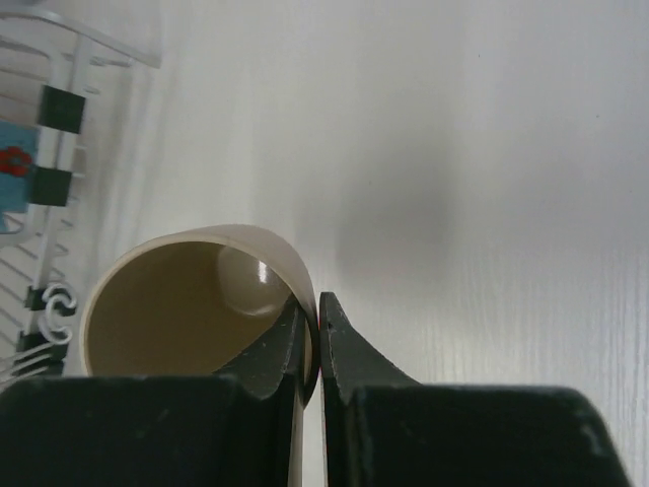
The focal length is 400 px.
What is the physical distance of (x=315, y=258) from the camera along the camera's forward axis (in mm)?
282

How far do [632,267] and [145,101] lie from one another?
38.9 cm

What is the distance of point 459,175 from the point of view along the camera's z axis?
9.30 inches

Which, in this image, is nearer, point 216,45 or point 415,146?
point 415,146

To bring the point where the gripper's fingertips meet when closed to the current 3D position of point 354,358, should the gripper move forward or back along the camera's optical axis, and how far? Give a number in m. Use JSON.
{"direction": "back", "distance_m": 0.063}

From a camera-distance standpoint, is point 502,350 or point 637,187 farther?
point 502,350

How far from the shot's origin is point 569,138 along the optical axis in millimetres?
210

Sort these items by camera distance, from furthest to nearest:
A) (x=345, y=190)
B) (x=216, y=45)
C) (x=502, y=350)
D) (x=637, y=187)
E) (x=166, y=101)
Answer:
(x=166, y=101)
(x=216, y=45)
(x=345, y=190)
(x=502, y=350)
(x=637, y=187)

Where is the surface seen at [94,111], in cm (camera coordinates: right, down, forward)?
(-23.4, -13.8, 40.0)

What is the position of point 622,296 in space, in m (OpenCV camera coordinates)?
(0.151, 0.025, 0.199)

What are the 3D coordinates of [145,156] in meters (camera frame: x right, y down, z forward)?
(-0.165, -0.083, 0.365)

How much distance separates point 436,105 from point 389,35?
2.31 inches

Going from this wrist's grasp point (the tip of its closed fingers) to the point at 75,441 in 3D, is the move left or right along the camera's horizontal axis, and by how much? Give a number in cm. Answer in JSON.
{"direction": "left", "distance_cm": 1.6}

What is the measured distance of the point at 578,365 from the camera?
208mm

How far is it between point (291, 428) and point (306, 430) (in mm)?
39

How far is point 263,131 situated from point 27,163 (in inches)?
8.45

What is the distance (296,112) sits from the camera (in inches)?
11.38

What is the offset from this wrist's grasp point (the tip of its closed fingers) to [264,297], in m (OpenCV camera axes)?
(-0.025, 0.004, 0.044)

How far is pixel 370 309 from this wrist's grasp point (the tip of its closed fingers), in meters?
0.120

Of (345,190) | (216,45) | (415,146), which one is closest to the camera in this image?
(415,146)

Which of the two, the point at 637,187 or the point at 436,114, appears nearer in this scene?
the point at 637,187

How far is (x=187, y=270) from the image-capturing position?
0.169 meters

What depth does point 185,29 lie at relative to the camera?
0.342 m

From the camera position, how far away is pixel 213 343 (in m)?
0.175

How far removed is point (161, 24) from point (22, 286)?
0.329m

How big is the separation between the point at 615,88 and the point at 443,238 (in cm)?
11.5

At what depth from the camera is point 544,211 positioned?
21.6 cm
